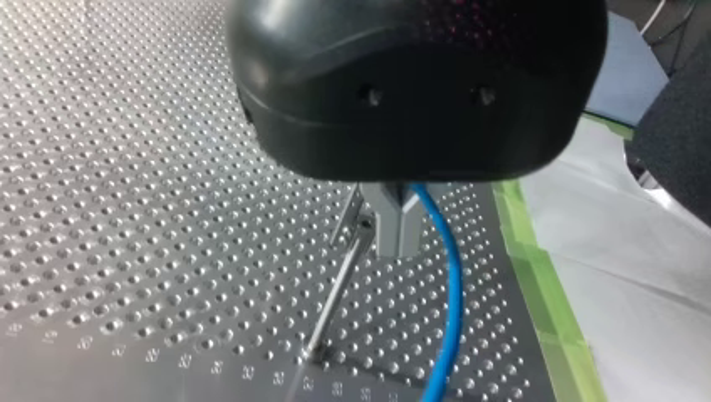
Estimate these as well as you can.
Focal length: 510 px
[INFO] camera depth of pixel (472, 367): 39 cm.
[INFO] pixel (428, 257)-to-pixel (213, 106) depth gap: 8 cm.
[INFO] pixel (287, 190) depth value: 48 cm.
